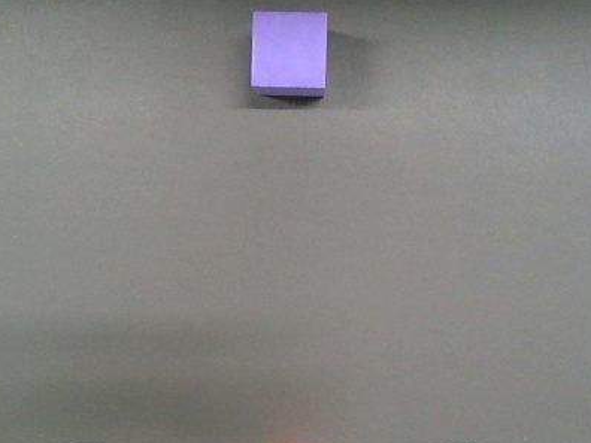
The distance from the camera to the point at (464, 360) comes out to 21.9 inches.
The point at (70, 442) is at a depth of 23.0 inches.
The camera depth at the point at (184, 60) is 21.3 inches.
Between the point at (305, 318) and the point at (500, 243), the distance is 7.8 inches.
